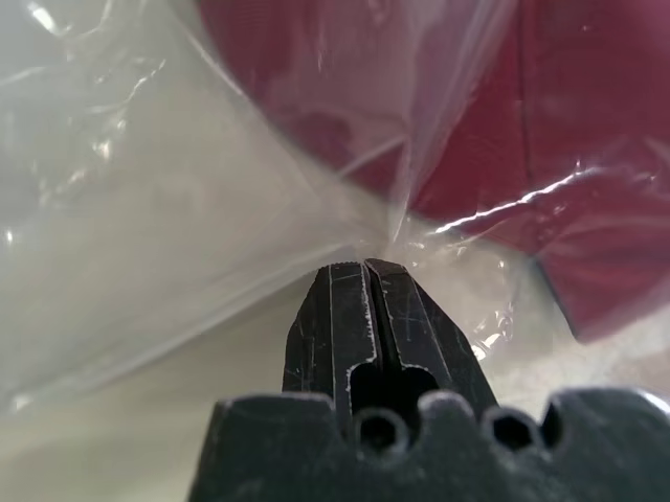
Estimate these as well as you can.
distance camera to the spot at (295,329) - 7cm
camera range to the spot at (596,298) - 13cm
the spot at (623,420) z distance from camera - 5cm
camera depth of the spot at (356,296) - 7cm
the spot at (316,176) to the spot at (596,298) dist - 10cm
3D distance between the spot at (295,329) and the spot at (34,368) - 10cm
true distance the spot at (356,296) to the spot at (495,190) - 6cm
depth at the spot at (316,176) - 10cm
